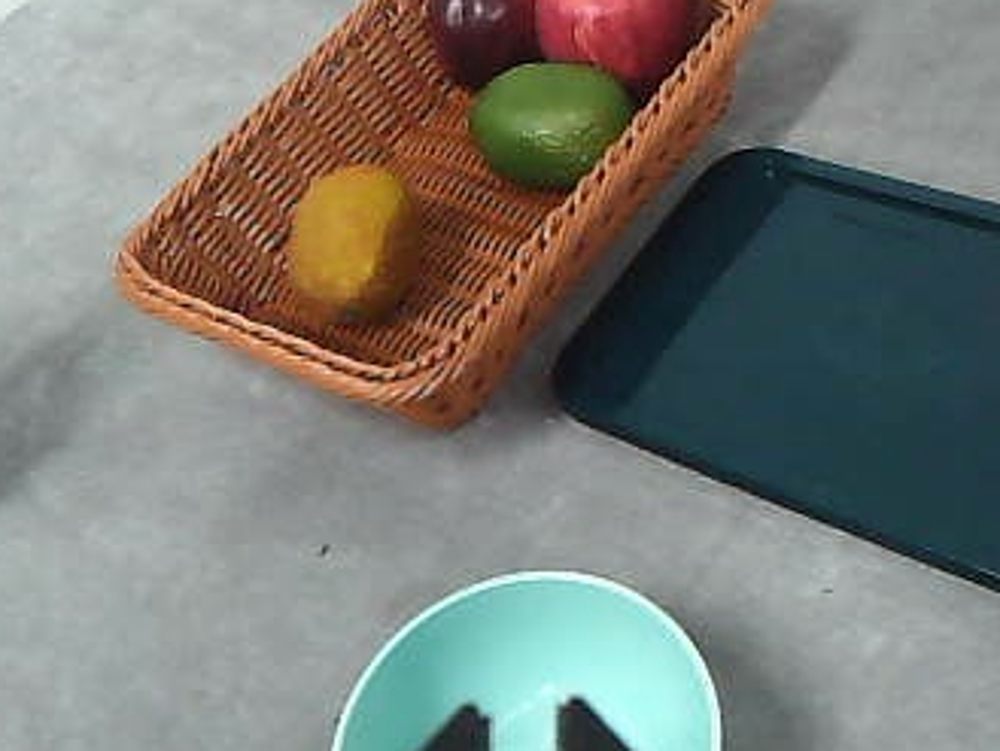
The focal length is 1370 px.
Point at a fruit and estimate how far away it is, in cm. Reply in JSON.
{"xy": [548, 120], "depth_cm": 58.5}
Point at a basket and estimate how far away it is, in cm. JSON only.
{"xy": [375, 101], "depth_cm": 66.5}
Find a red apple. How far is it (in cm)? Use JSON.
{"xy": [609, 10], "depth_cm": 59.6}
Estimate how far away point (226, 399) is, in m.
0.611
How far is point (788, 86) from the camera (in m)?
0.644
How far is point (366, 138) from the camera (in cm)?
66.4
